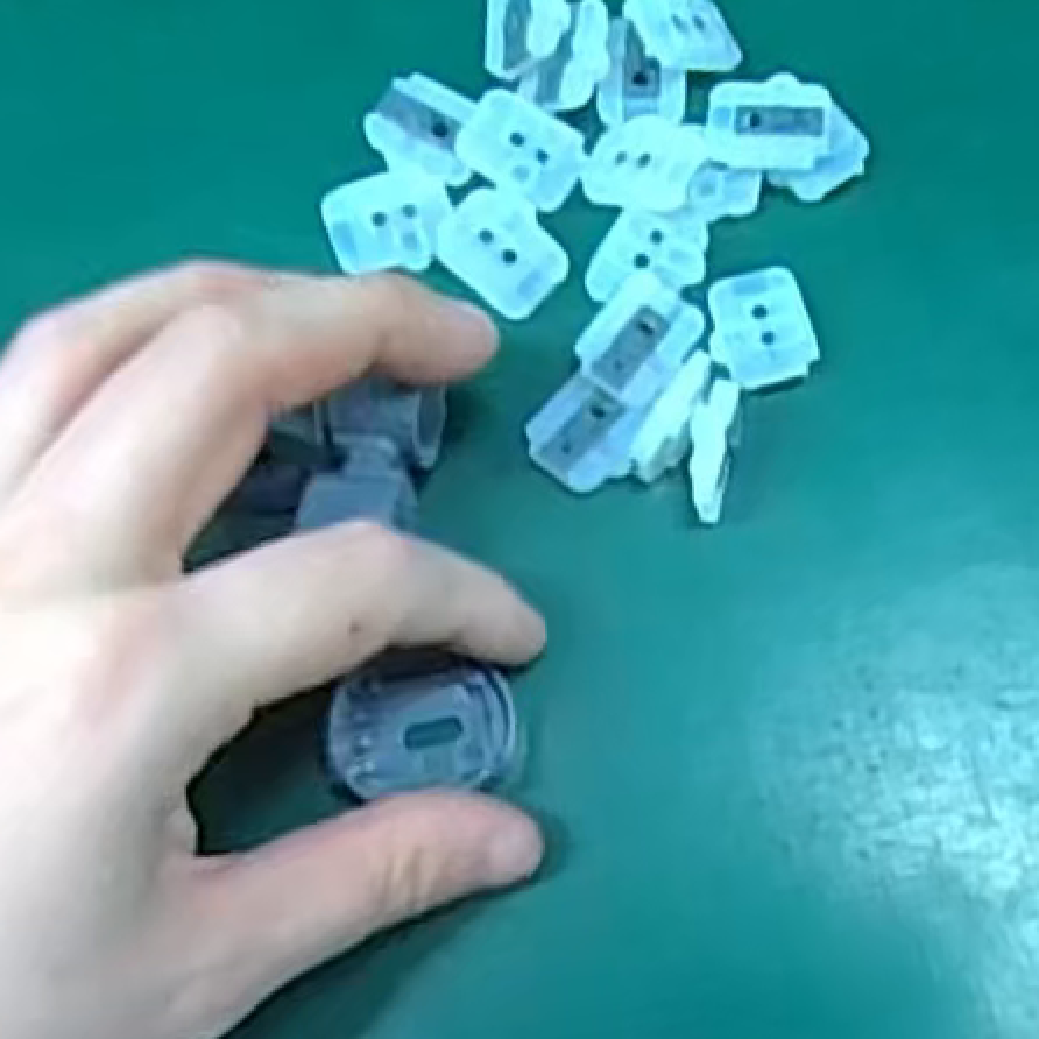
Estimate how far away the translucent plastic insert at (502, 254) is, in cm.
27.2
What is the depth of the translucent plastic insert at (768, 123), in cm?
27.2
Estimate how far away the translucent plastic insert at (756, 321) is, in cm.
26.7
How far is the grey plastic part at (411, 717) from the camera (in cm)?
24.5
